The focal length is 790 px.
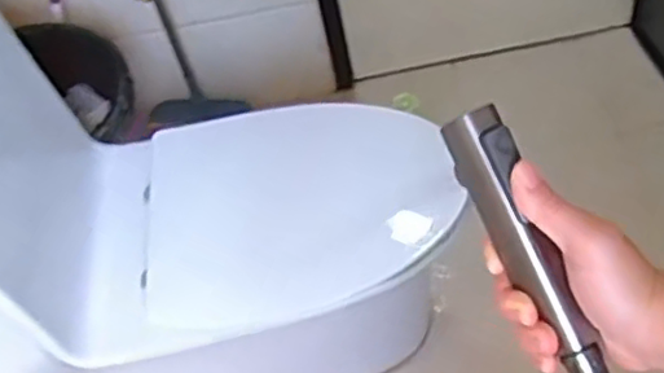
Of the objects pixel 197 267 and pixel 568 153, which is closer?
pixel 197 267

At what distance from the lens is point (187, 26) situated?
1612 millimetres

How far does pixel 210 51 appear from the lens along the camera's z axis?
165.8 centimetres

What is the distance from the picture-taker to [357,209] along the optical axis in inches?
46.27

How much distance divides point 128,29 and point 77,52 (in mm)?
186

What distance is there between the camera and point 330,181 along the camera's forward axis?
3.891ft

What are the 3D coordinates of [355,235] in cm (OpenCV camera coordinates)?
(3.5, 7.1, 116.5)

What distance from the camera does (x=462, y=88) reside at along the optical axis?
181.5 cm

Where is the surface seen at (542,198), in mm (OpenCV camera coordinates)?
(109, 6, 402)

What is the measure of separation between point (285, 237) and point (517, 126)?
0.81m

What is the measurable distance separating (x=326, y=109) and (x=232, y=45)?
529 millimetres

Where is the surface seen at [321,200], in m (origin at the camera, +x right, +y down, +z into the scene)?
(-0.015, 0.020, 1.177)

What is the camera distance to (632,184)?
1625 millimetres

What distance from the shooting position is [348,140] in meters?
1.20

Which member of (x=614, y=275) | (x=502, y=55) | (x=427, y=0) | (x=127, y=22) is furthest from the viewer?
(x=427, y=0)

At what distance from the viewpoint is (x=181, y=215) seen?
3.740 feet

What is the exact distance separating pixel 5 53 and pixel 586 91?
3.899ft

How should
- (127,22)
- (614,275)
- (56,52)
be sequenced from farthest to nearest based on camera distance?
(127,22)
(56,52)
(614,275)

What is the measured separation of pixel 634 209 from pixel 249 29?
88.6 centimetres

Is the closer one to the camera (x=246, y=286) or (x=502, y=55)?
(x=246, y=286)

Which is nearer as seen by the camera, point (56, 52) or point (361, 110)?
point (361, 110)

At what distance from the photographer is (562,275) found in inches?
16.17

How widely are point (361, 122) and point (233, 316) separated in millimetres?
344
